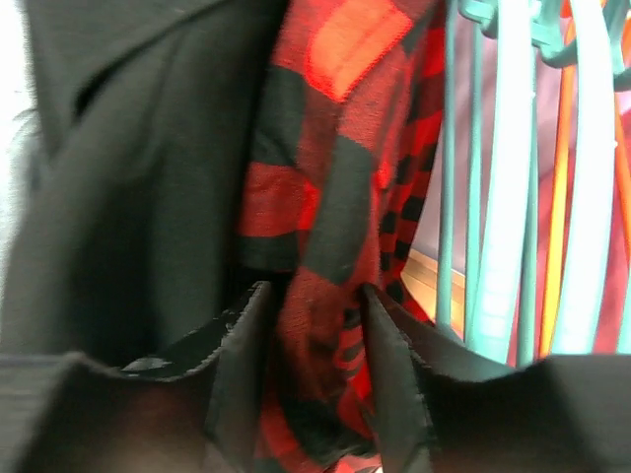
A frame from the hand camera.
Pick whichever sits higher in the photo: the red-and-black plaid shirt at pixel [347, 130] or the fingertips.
The red-and-black plaid shirt at pixel [347, 130].
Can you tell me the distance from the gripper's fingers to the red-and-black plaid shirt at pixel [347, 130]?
0.066 meters.
